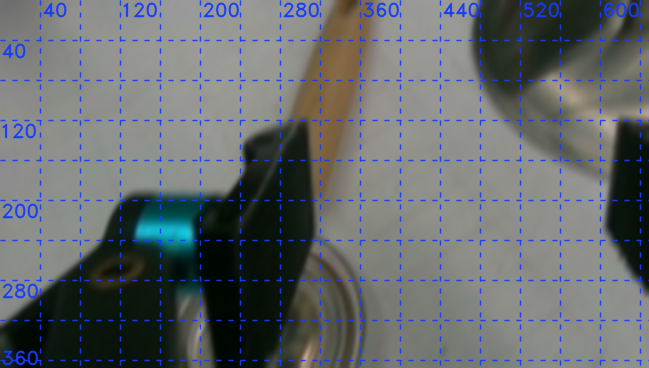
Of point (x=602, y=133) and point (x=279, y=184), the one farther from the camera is point (x=602, y=133).
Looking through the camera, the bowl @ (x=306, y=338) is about 18 centimeters away.
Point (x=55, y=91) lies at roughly 27 centimeters from the camera.
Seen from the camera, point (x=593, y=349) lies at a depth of 17 centimeters.
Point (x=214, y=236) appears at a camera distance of 7 centimeters.
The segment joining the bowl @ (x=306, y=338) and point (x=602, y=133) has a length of 13 centimeters.
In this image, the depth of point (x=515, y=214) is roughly 20 centimeters.
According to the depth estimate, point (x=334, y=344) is 18 centimeters from the camera.
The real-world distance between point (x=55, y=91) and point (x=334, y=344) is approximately 18 centimeters.
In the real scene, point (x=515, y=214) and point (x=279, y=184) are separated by 14 centimeters, point to point.
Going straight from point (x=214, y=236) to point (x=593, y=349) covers 15 centimeters.
